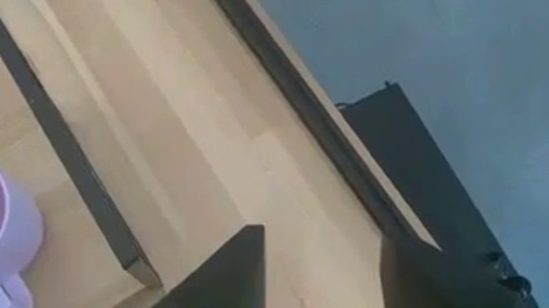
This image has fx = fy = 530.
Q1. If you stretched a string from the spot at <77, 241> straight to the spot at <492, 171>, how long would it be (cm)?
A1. Straight line: 128.4 cm.

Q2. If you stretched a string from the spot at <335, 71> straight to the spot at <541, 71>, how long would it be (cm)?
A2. Straight line: 61.6 cm.

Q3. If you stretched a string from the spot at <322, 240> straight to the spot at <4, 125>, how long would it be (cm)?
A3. Straight line: 29.6 cm.

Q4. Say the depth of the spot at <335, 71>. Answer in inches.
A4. The camera is 60.2 in from the spot at <335, 71>.

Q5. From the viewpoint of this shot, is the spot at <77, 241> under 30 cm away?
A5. No.

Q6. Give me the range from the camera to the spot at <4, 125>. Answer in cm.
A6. Maybe 45.1 cm.

